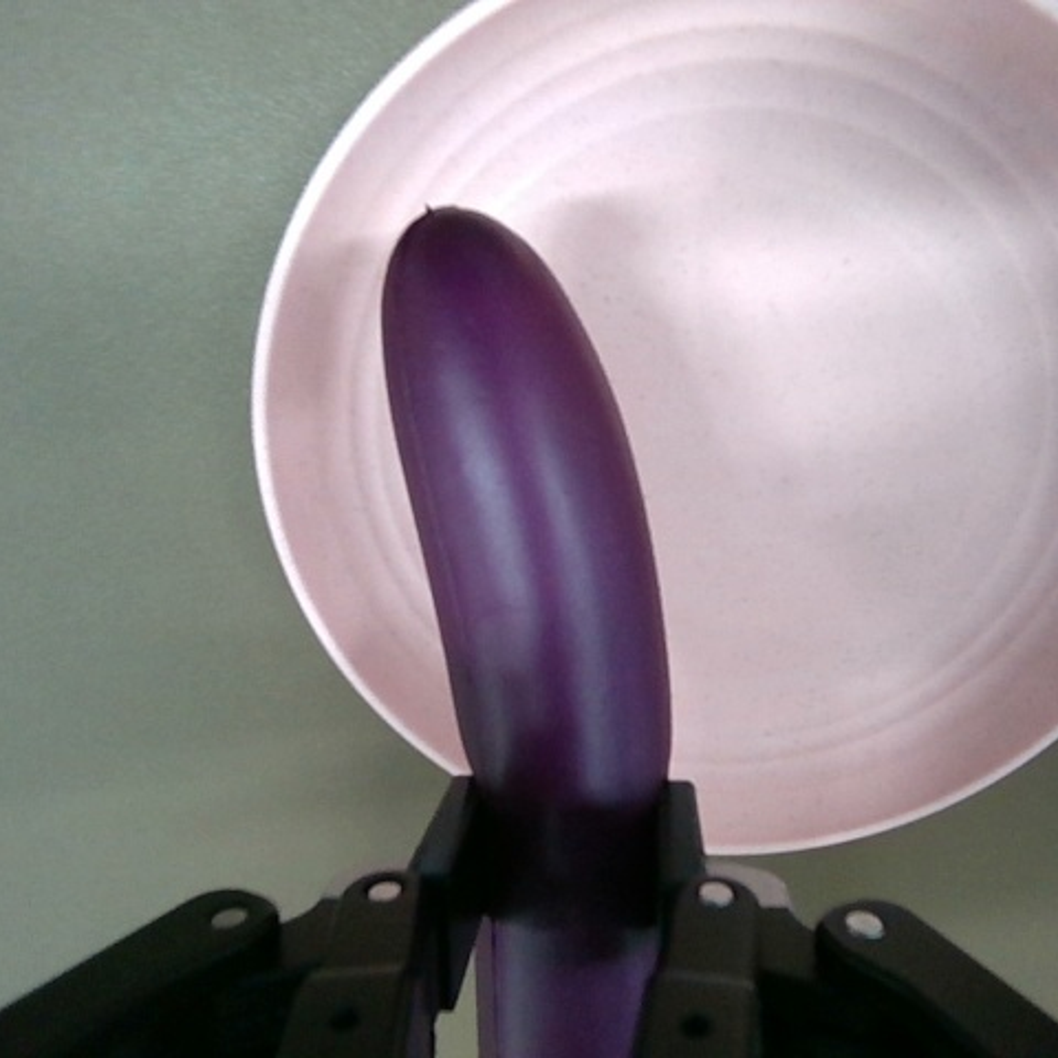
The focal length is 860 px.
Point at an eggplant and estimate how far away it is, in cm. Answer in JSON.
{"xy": [508, 419], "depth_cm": 12.4}
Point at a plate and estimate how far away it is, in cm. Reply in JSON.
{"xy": [893, 258], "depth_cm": 17.2}
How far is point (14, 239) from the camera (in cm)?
18.4
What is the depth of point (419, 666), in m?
0.205
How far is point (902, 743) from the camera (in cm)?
21.1
